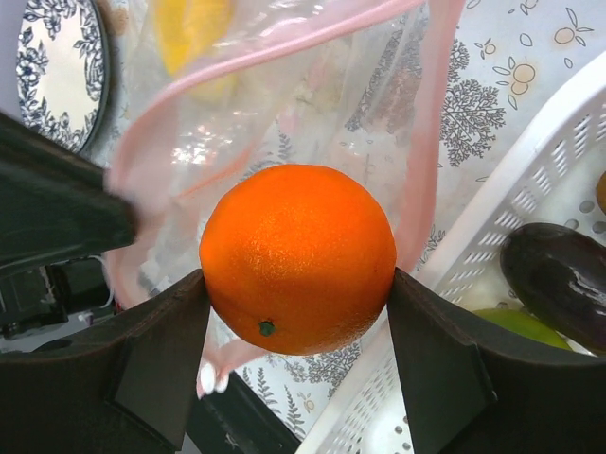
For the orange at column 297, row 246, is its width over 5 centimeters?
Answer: Yes.
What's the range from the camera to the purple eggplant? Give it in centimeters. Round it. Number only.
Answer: 17
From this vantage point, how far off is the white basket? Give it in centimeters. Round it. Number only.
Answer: 17
